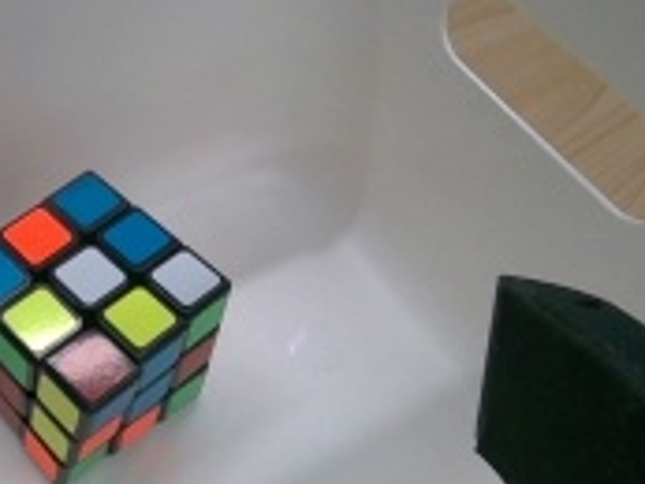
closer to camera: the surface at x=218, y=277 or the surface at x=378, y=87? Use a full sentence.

Of the surface at x=218, y=277 and the surface at x=378, y=87, the one in front from the camera's view is the surface at x=218, y=277.

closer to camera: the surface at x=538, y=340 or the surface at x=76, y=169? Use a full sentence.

Of the surface at x=538, y=340 and the surface at x=76, y=169, the one in front from the camera's view is the surface at x=538, y=340.

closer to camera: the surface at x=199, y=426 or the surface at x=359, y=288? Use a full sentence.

Of the surface at x=199, y=426 and the surface at x=359, y=288, the one in front from the camera's view is the surface at x=199, y=426.

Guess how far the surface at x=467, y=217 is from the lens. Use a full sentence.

The estimated depth of the surface at x=467, y=217 from the camera is 271 mm.

